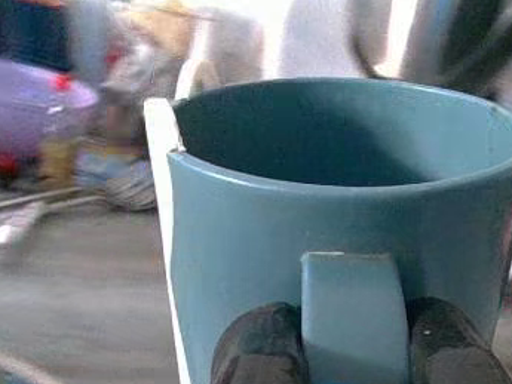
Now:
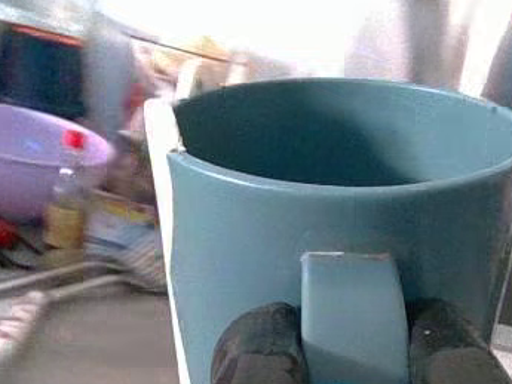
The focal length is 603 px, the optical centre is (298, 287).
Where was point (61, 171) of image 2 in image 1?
[50, 111]
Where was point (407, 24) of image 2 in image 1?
out of view
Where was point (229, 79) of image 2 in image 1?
[196, 35]
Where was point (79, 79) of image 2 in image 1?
[63, 36]
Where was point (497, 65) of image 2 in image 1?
[419, 9]
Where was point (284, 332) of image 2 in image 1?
on the gripper
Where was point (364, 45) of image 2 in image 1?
out of view
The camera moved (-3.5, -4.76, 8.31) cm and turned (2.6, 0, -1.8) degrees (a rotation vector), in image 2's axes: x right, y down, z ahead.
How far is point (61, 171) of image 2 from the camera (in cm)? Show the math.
In image 1: (50, 111)
Lens distortion: small
Corrected for the turn = (50, 111) rotated by (-2.6, 0, 1.8) degrees = (58, 133)
Disparity in y = 133 - 171 = -38 px
Pixels from centre = 133 - 287 = -154 px
Depth = (focal length × move down - pixels from centre × move ahead) / disparity = (603 × (-4.76) - (-154) × 8.31) / (-38) = (-2870.28 - (-1279.74)) / (-38) = -1590.54 / (-38) = 41.9 cm
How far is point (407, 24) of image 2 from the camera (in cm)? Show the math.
In image 1: out of view, so can't triangulate
Depth by eye ≈ 47.1 cm
